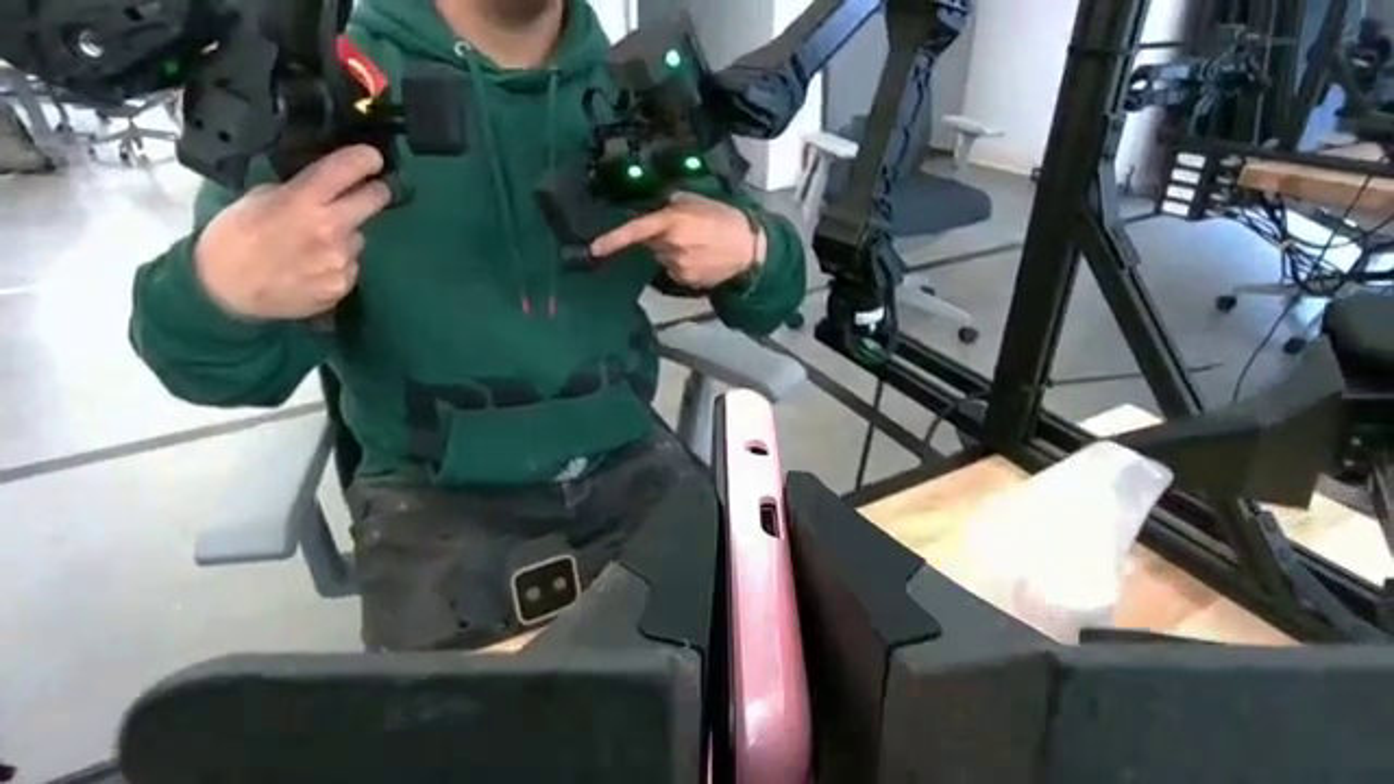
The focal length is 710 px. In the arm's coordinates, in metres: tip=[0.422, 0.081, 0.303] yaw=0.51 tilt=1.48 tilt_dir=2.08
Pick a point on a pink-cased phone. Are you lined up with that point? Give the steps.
Pink-cased phone: at (748, 569)
Spot straight below the gripper: (762, 511)
Error right in the image ≈ -0.004 m
Error up in the image ≈ -0.024 m
Image right, in the arm's axes = (cos(yaw), sin(yaw)) = (cos(0.51), sin(0.51)) = (0.873, 0.488)
Image up, in the arm's axes = (-sin(yaw), cos(yaw)) = (-0.488, 0.873)
Move = error right × image right + error up × image up = -0.004 × (0.873, 0.488) + (-0.024) × (-0.488, 0.873) = (0.008, -0.023) m
New position = tip + move = (0.422, 0.081) + (0.008, -0.023) = (0.430, 0.058) m
Distance to move = √(0.008² + (-0.023)²) = 0.024 m
Lined up (within 0.02 m)? 0.024 ≥ 0.02, so no
